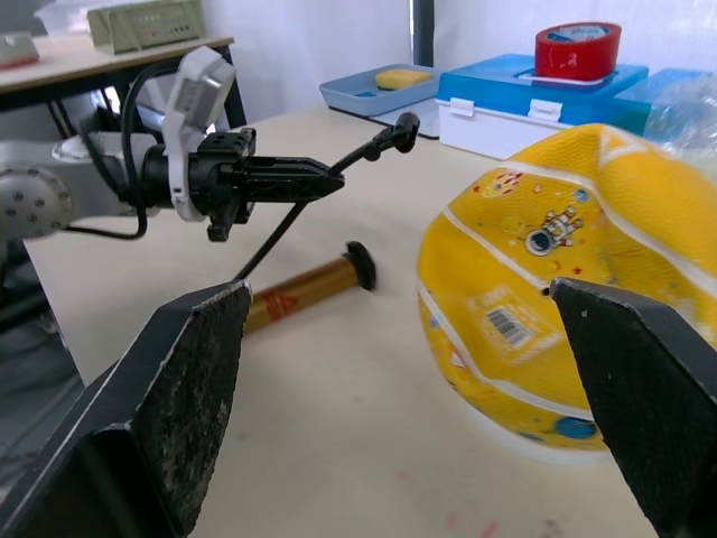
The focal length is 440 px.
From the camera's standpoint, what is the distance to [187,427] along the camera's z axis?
0.07 m

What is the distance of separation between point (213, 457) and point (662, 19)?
0.86m

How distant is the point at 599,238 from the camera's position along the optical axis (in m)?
0.23

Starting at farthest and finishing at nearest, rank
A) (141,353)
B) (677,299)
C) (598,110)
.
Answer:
(598,110) > (677,299) > (141,353)

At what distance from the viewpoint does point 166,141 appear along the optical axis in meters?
0.30

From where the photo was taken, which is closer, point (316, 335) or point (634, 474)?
point (634, 474)

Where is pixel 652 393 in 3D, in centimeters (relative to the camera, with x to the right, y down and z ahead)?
(4.6, 2.0, 6.9)

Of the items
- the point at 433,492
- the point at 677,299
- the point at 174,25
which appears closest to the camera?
the point at 677,299

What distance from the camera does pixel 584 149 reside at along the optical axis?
237 mm

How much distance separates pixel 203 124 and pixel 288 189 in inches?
2.84

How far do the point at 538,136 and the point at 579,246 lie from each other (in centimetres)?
31.8

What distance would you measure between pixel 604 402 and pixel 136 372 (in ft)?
0.27

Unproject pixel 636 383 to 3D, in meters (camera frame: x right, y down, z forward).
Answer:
(0.046, 0.019, 0.073)

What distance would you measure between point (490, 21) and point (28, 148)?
850mm

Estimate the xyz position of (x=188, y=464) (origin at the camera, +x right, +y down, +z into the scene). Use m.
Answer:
(-0.026, 0.031, 0.068)

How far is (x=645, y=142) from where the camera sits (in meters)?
0.21

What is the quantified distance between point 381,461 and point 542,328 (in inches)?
4.79

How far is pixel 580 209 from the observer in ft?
0.81

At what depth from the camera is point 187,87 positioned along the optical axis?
0.925 ft

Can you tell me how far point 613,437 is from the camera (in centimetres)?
8.0

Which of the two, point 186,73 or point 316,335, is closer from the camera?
point 186,73

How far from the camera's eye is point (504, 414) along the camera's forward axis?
21.9 centimetres
